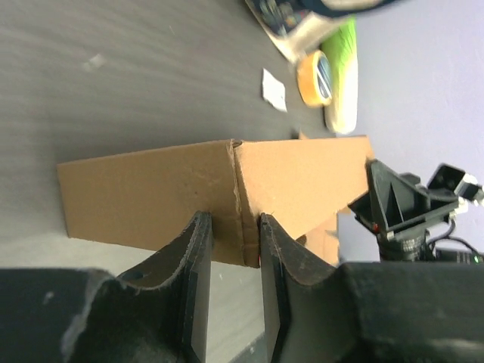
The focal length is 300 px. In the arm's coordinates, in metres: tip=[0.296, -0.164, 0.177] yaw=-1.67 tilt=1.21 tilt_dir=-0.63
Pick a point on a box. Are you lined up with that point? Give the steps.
Box: pixel (134, 200)
Going straight down, the gripper lands at: (77, 211)
Gap right in the image ≈ -0.015 m, after correcting for the viewing angle (in raw pixels, the point is right of the landing spot)
Gap up in the image ≈ 0.010 m
Image right, in the arm's axes = (cos(yaw), sin(yaw)) = (cos(-1.67), sin(-1.67)) = (-0.099, -0.995)
Image up, in the arm's axes = (-sin(yaw), cos(yaw)) = (0.995, -0.099)
Move = gap right · image right + gap up · image up = -0.015 · (-0.099, -0.995) + 0.010 · (0.995, -0.099) = (0.011, 0.014) m
New position = tip + move = (0.296, -0.164) + (0.011, 0.014) = (0.307, -0.150) m
Distance to move = √(0.011² + 0.014²) = 0.018 m
Lined up (within 0.02 m)? 0.018 < 0.02, so yes
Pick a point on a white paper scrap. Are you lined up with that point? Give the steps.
White paper scrap: pixel (273, 87)
Going straight down, the gripper lands at: (77, 211)
Gap right in the image ≈ 0.313 m
Gap up in the image ≈ 0.202 m
Image right, in the arm's axes = (cos(yaw), sin(yaw)) = (cos(-1.67), sin(-1.67)) = (-0.099, -0.995)
Image up, in the arm's axes = (-sin(yaw), cos(yaw)) = (0.995, -0.099)
Move = gap right · image right + gap up · image up = 0.313 · (-0.099, -0.995) + 0.202 · (0.995, -0.099) = (0.170, -0.331) m
New position = tip + move = (0.296, -0.164) + (0.170, -0.331) = (0.466, -0.495) m
Distance to move = √(0.170² + (-0.331)²) = 0.372 m
Lined up (within 0.02 m)? 0.372 ≥ 0.02, so no
